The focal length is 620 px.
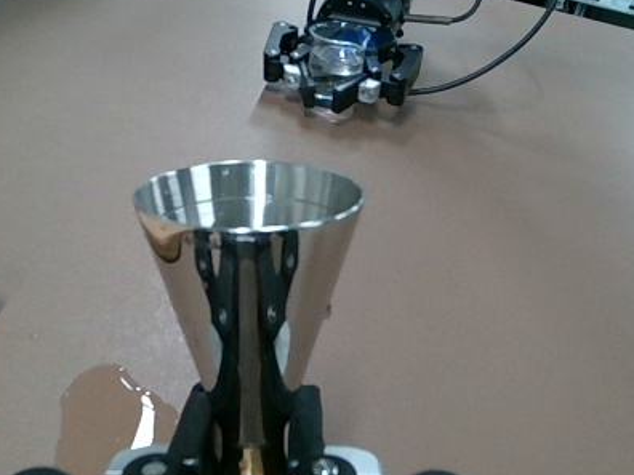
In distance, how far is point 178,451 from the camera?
0.13m

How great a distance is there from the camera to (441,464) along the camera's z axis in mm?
255

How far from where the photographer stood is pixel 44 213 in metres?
0.33

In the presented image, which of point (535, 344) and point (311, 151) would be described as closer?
point (535, 344)

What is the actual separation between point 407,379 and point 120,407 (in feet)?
0.41

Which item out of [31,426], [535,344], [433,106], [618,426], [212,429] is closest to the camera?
[212,429]

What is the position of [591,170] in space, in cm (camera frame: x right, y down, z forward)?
(23.5, -5.8, 53.6)

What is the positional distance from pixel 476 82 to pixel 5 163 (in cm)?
49.1

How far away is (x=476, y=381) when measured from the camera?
0.974ft

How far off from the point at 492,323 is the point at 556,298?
58 millimetres

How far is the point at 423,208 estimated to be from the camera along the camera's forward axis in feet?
1.37

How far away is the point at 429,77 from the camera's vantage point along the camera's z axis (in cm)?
65.1

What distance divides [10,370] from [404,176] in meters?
0.29

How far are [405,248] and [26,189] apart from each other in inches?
8.69

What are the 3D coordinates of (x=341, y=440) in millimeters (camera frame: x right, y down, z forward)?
(10, 80, 253)

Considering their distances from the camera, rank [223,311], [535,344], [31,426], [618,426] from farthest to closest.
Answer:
1. [535,344]
2. [618,426]
3. [31,426]
4. [223,311]

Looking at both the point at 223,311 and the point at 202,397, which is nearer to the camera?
the point at 223,311

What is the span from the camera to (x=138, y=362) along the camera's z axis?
0.854ft

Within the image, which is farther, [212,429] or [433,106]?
[433,106]

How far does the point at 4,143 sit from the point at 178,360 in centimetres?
20.5

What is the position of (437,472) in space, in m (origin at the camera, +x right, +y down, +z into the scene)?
(0.022, 0.043, 0.117)

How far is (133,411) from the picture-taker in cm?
24.1

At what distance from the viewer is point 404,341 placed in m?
0.31
